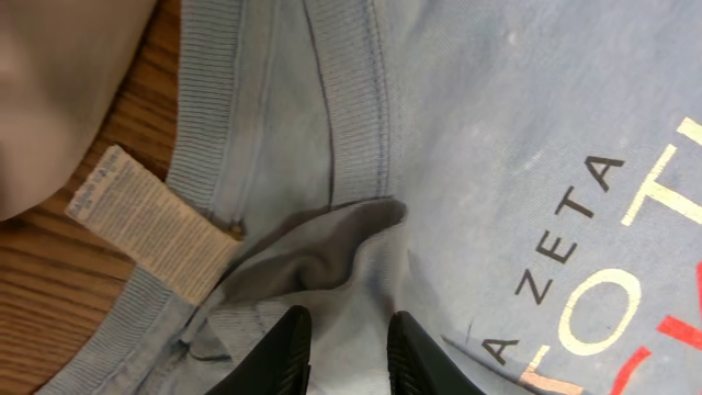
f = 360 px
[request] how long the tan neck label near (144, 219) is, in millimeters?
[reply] 48 mm
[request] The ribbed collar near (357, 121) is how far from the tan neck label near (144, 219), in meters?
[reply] 0.072 m
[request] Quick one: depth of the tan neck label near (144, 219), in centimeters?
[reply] 10.9 cm
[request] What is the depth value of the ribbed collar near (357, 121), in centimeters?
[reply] 10.8 cm
